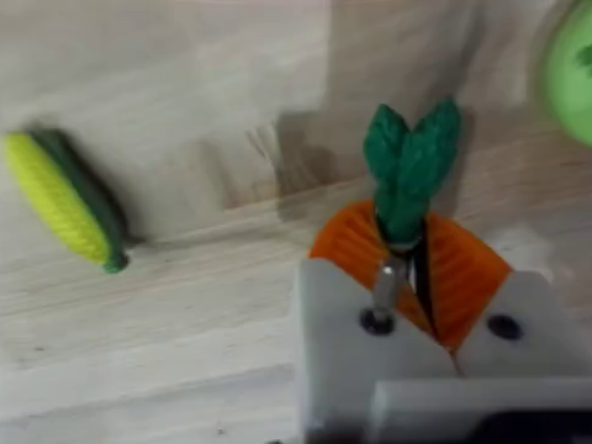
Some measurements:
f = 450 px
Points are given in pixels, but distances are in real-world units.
Question: What is the distance between the spot at <42, 339> and the spot at <49, 130>, measured point to point? Roughly is fine. Reply in plain English.
Answer: 0.15 m

Question: Quick check: how far is the spot at <115, 382> from the spot at <93, 328>? Roughly is fine. Reply in plain English.
Answer: I get 0.05 m.

Question: For the log: distance between the spot at <135, 410> and the spot at <267, 361>? Roughly is fine. Reply in plain English.
Answer: About 0.11 m apart.

Question: Where along the depth axis is the spot at <135, 410>, counting from the camera? Roughly is fine. Reply in plain English.
Answer: Depth: 0.32 m.

Question: If you measured from the camera, would the spot at <49, 130> or the spot at <115, 382> be closer? Reply in plain English.
Answer: Pretty sure it's the spot at <49, 130>.

Question: From where this photo was taken, how far away is the spot at <42, 339>? Roughly is fine. Reply in plain English.
Answer: Its depth is about 0.30 m.

Question: Give me the range from the camera to the spot at <93, 328>. Roughly is fine. Reply in plain English.
Answer: Its depth is about 0.30 m.

Question: distance from camera to the spot at <267, 361>? Roughly is fine. Reply in plain English.
Answer: 0.31 m.

